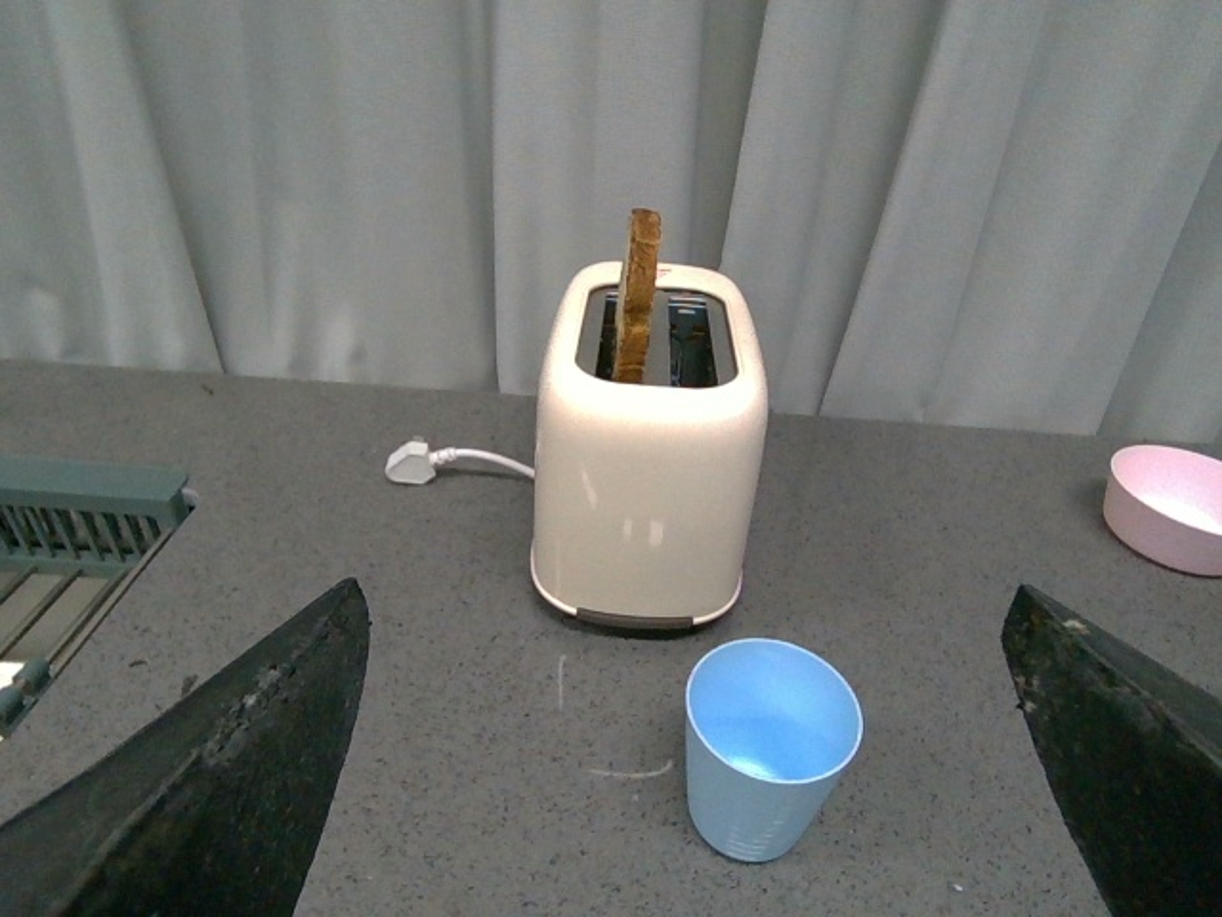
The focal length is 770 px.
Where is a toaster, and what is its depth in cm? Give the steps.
Pixel: (646, 469)
Endpoints: (537, 440), (760, 451)
Size in the image = sqrt((760 - 537)^2 + (451 - 440)^2) = 223 px
Real size: about 12.3 cm
Depth = focal length * real size / size in the image = 770 * 12.3 / 223 = 42.5 cm
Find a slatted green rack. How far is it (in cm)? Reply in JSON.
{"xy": [83, 524], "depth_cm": 58.8}
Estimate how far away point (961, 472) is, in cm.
65.9
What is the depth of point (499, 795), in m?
0.385
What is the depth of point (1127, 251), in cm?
61.9
